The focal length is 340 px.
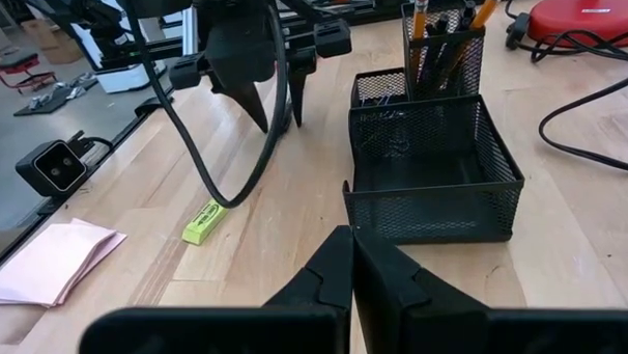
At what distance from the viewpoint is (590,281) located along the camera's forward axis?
0.187m

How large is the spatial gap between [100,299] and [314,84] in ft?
1.122

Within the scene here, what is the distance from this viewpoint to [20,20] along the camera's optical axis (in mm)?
3596

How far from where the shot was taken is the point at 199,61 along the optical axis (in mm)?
363

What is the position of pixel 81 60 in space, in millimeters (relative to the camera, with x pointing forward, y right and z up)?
(3691, -2563, 1278)

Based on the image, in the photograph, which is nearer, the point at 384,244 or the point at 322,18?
the point at 384,244

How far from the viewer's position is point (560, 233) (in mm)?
213

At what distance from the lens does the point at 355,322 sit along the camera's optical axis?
0.198m

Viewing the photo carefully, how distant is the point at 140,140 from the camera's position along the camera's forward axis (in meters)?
0.440

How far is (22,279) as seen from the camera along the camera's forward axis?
0.272 m

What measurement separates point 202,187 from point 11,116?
384.0cm

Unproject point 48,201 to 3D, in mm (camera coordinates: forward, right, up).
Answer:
(367, -292, -27)

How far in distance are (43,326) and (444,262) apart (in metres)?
0.289

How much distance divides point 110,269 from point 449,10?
0.332m

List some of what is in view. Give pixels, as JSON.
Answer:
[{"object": "black mesh organizer", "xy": [433, 170]}]

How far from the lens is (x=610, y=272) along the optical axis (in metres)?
0.188

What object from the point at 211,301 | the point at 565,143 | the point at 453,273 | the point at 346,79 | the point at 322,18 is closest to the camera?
the point at 453,273

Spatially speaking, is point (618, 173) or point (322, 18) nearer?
point (618, 173)
